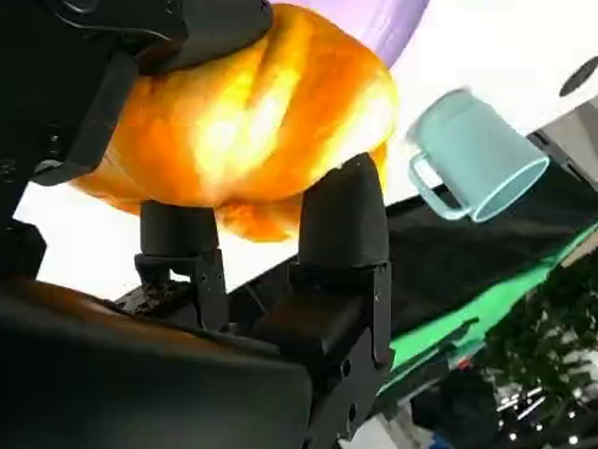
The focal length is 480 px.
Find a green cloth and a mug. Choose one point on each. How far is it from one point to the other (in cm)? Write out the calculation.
Green cloth: pixel (408, 342), depth ≈ 81.6 cm
Mug: pixel (484, 161), depth ≈ 38.0 cm
Difference in the image plane ≈ 23.0 cm
Depth difference = 81.6 - 38.0 = 43.6 cm
Straight-line distance = sqrt(difference in the image plane^2 + depth difference^2) = sqrt(23.0^2 + 43.6^2) = 49.3 cm
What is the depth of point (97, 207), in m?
0.27
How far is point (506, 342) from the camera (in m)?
3.74
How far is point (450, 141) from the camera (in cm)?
39.6
